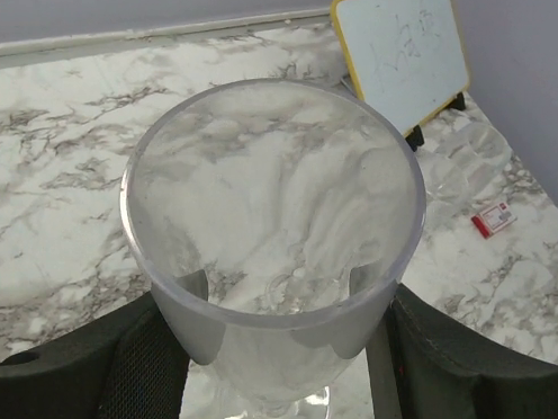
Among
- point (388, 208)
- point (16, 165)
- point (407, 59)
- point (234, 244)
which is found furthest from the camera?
point (407, 59)

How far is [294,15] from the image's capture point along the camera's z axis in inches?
29.37

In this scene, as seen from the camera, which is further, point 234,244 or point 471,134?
point 471,134

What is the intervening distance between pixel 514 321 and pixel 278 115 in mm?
600

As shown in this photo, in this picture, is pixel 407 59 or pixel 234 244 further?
pixel 407 59

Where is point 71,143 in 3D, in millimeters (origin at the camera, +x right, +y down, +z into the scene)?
(-232, -73, 506)

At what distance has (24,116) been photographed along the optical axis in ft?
1.656

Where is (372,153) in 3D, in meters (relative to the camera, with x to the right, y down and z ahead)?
(0.020, -0.012, 0.095)

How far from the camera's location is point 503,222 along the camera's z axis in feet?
2.096

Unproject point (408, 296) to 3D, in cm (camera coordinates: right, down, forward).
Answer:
(3.3, 2.2, 10.9)

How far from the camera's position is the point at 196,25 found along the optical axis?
657mm

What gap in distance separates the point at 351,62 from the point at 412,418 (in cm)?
54.3

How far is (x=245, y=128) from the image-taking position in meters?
0.101

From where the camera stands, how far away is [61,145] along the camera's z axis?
0.501 metres

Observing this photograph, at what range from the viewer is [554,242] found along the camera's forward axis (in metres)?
0.676

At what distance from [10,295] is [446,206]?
415 millimetres

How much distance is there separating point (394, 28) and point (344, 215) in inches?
23.33

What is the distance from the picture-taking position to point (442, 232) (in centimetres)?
61.2

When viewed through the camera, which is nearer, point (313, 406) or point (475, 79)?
point (313, 406)

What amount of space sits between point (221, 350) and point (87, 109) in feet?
1.721

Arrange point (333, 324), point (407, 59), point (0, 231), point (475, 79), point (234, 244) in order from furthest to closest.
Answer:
point (475, 79), point (407, 59), point (0, 231), point (234, 244), point (333, 324)

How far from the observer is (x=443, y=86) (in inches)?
27.98

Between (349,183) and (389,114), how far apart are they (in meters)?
0.547
